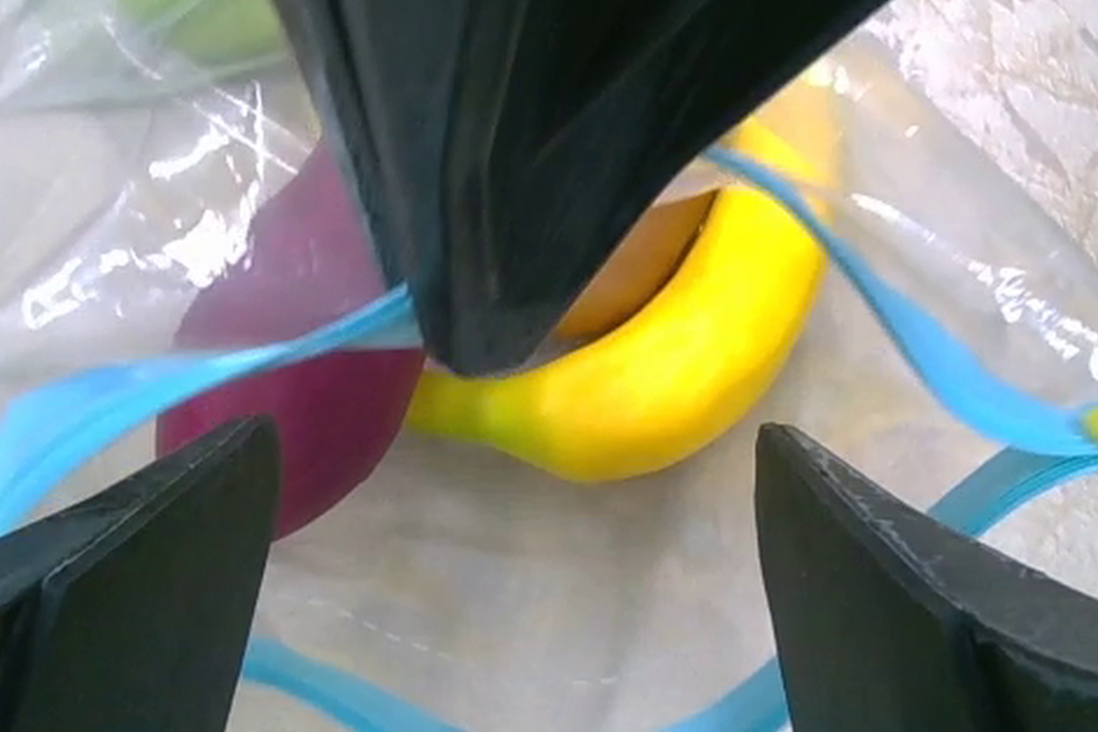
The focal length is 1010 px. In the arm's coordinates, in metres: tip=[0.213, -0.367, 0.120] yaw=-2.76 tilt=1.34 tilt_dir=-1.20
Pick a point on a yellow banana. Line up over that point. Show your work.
Yellow banana: pixel (609, 413)
Going straight down, the gripper lands at: (513, 445)
Offset right in the image: about 0.019 m
Offset up in the image: about 0.032 m
Image right, in the arm's axes = (cos(yaw), sin(yaw)) = (cos(-2.76), sin(-2.76)) = (-0.928, -0.372)
Image up, in the arm's axes = (-sin(yaw), cos(yaw)) = (0.372, -0.928)
Move = offset right * image right + offset up * image up = 0.019 * (-0.928, -0.372) + 0.032 * (0.372, -0.928) = (-0.006, -0.037) m
Target = tip + move = (0.213, -0.367) + (-0.006, -0.037) = (0.207, -0.404) m
Length of the move = sqrt((-0.006)^2 + (-0.037)^2) = 0.037 m
Lined up already (within 0.02 m)? 0.037 >= 0.02, so no
